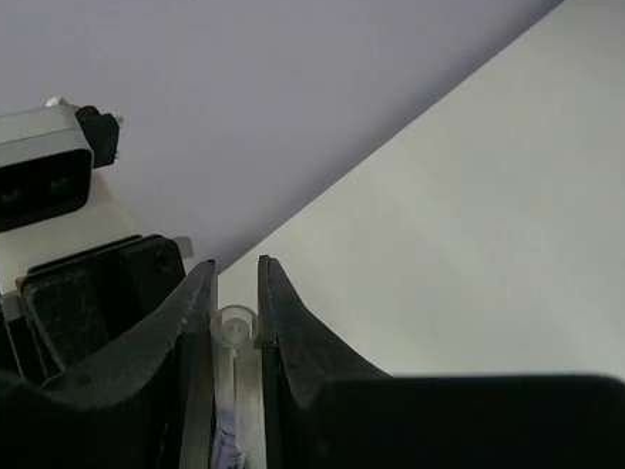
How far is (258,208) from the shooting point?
30.15 inches

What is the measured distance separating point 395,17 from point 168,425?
66.4cm

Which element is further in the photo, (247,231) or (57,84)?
(247,231)

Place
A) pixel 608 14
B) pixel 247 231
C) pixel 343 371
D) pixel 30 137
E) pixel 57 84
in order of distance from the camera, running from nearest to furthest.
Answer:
pixel 343 371 < pixel 30 137 < pixel 57 84 < pixel 608 14 < pixel 247 231

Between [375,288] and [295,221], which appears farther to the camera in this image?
[295,221]

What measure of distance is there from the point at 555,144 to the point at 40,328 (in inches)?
20.34

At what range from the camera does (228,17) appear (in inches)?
23.87

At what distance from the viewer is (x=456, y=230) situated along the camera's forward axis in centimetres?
57.2

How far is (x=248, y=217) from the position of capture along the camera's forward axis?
0.77 meters

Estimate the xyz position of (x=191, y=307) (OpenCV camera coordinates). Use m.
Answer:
(-0.023, 0.014, 0.107)

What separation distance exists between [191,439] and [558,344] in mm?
419

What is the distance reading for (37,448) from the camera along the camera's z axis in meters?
0.04

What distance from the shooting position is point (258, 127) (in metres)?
0.69

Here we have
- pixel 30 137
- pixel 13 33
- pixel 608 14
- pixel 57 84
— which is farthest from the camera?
pixel 608 14

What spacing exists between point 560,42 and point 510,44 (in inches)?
2.46

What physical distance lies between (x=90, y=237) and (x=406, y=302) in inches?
15.13

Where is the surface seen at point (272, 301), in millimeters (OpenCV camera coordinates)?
(-8, 13, 111)

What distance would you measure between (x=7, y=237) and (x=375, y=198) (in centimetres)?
50.3

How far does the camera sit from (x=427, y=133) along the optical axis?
2.242 ft

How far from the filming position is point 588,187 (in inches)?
20.42

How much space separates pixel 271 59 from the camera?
0.65m

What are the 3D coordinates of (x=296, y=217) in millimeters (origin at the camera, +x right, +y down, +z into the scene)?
(-21, -23, 730)
